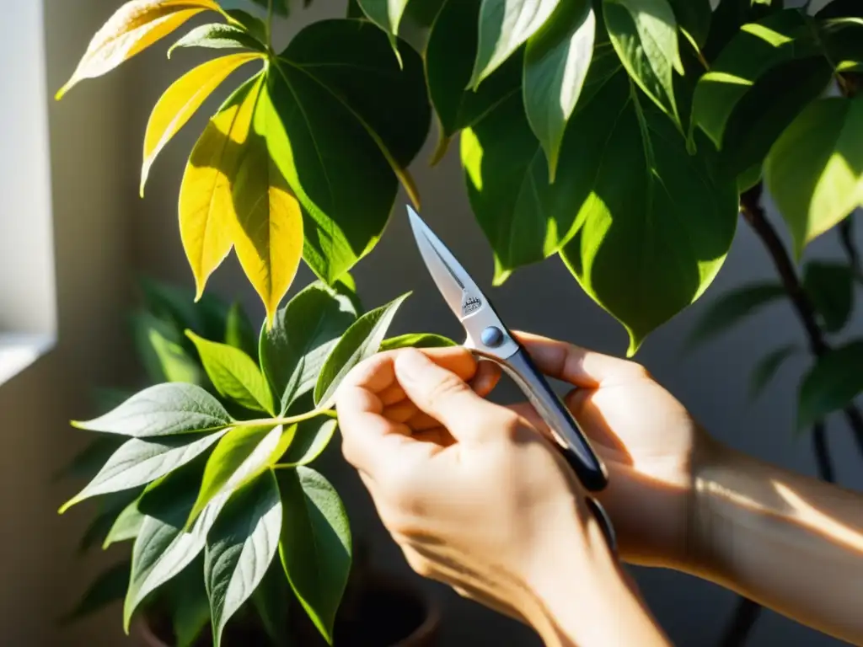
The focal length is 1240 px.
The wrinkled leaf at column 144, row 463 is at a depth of 0.55 metres.
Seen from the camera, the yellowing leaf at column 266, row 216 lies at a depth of 0.51 metres.
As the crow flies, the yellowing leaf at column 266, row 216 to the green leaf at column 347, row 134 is 0.05 metres.
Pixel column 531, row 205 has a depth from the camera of 0.51 metres.
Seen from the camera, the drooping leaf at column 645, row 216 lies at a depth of 0.51 metres.
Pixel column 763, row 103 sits 0.46 metres from the camera.
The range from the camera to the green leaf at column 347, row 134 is 0.53 metres.
